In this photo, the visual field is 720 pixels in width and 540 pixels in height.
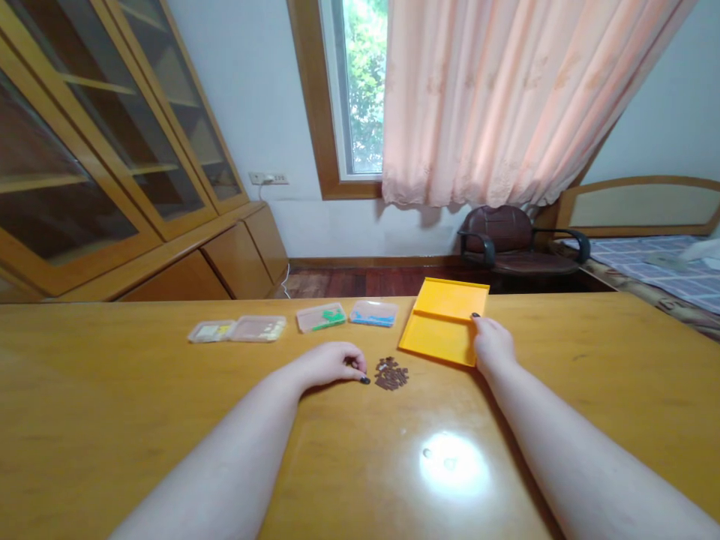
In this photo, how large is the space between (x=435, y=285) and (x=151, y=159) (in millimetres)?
1813

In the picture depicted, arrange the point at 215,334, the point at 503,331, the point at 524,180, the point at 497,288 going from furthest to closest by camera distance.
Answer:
the point at 497,288
the point at 524,180
the point at 215,334
the point at 503,331

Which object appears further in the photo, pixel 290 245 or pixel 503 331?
pixel 290 245

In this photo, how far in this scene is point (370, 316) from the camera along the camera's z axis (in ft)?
1.657

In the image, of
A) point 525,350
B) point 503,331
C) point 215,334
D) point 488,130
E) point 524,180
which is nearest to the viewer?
point 503,331

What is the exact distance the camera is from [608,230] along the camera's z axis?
55.01 inches

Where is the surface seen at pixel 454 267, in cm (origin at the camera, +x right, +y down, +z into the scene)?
(75.4, -2.9, 183.8)

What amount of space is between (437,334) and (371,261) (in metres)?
1.509

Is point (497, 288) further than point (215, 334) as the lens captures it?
Yes

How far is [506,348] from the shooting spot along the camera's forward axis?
1.105 ft

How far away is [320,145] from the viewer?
1337mm

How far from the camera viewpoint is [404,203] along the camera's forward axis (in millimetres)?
1538

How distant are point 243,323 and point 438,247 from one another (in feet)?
5.204

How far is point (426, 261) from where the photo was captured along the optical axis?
1.879m

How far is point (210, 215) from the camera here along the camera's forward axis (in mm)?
1189

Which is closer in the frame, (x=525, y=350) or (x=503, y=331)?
(x=503, y=331)

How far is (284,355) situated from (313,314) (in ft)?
0.379

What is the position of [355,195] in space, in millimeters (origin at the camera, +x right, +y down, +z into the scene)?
(-27, -649, 1540)

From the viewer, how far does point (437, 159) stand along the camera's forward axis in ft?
4.230

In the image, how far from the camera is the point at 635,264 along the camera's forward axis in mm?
1114

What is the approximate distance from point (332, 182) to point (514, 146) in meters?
1.041

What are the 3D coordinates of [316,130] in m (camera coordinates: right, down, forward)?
(-0.236, -1.017, 1.298)

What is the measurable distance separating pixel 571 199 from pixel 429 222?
0.846m
